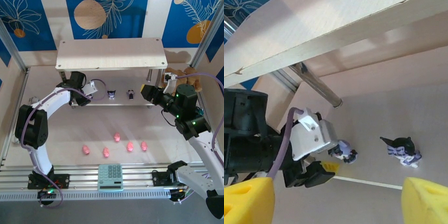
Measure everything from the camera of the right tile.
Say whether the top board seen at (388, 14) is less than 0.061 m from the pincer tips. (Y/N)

N

